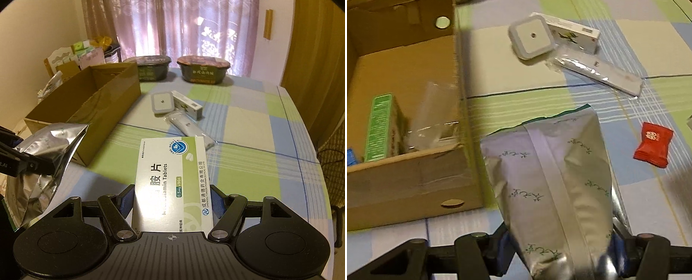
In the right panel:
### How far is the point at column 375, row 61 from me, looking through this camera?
45.0 centimeters

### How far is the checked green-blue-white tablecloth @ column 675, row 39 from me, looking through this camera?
50.0 centimeters

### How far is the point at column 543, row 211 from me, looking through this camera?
12.2 centimeters

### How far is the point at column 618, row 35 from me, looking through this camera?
49.4 centimeters

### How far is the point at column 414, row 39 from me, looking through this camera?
46.5 centimeters

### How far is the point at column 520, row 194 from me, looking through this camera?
12.9 centimeters

